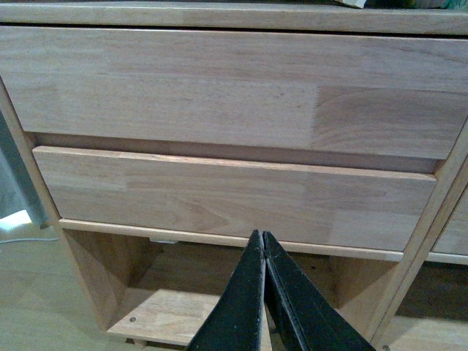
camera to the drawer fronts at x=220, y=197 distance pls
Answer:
40.9 cm.
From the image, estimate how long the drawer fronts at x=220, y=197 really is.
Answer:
53.6 cm.
